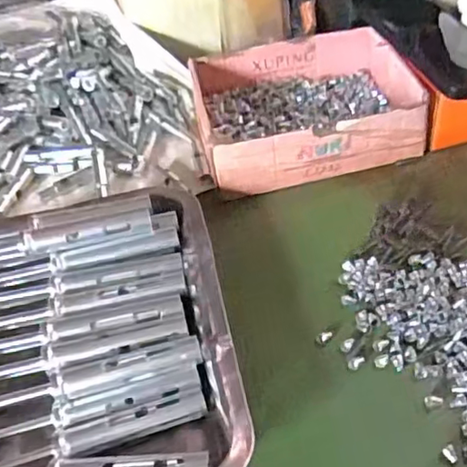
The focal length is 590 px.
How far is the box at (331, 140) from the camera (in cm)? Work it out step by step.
Edges: (199, 137), (426, 90)
True size ≈ 19.6 cm
Size in pixels = sqrt((426 - 199)^2 + (137 - 90)^2) = 232 px
Depth = focal length * true size / size in pixels = 590 * 19.6 / 232 = 49.8 cm
